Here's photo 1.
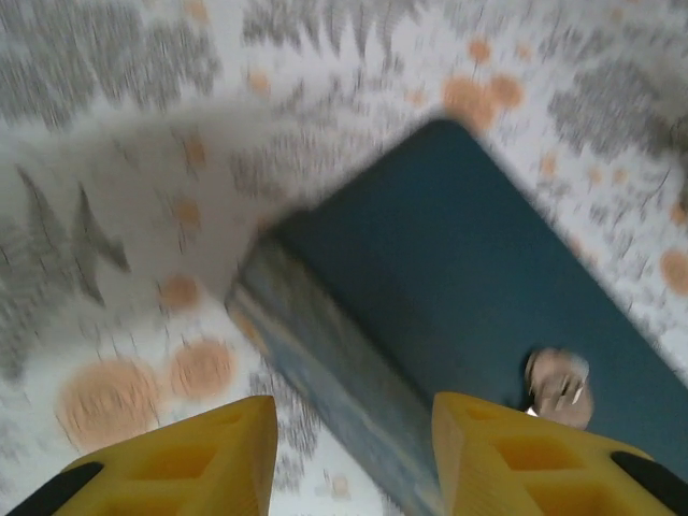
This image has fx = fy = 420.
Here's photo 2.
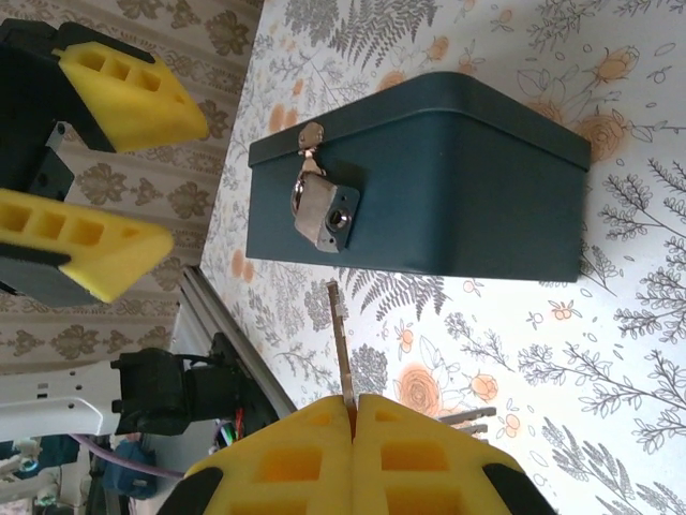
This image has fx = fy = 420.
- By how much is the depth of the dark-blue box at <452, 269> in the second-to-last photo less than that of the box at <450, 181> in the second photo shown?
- 40 mm
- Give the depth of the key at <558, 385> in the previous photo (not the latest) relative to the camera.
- 114 mm
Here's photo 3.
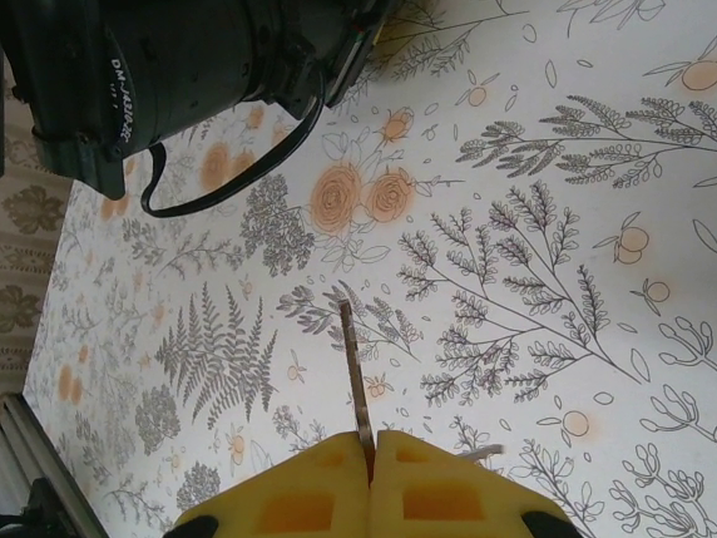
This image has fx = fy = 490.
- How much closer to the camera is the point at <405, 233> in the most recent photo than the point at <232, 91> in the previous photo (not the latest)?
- 464 mm
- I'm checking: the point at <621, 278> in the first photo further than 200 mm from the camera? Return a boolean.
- true
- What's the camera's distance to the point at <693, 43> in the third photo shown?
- 170 mm
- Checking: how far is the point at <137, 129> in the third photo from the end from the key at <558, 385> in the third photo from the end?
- 228 mm
